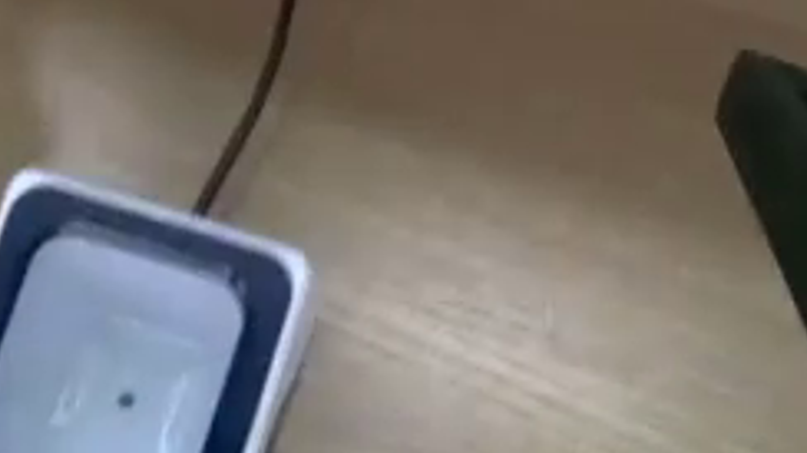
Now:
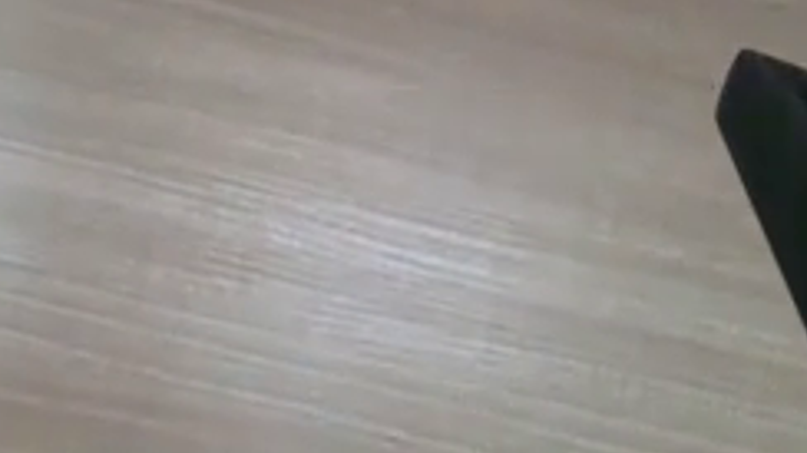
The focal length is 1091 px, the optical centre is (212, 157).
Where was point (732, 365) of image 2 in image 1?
out of view
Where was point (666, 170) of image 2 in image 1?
out of view
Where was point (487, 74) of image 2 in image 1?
out of view
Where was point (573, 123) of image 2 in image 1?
out of view
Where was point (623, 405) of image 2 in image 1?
out of view
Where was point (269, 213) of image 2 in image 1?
out of view
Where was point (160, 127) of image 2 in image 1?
out of view
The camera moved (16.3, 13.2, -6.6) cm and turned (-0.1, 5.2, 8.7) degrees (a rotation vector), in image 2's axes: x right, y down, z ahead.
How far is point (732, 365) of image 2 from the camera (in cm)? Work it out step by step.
Same point in image 1: out of view, so can't triangulate
Depth by eye ≈ 36.7 cm
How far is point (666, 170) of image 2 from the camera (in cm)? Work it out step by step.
Same point in image 1: out of view, so can't triangulate
Depth by eye ≈ 39.3 cm
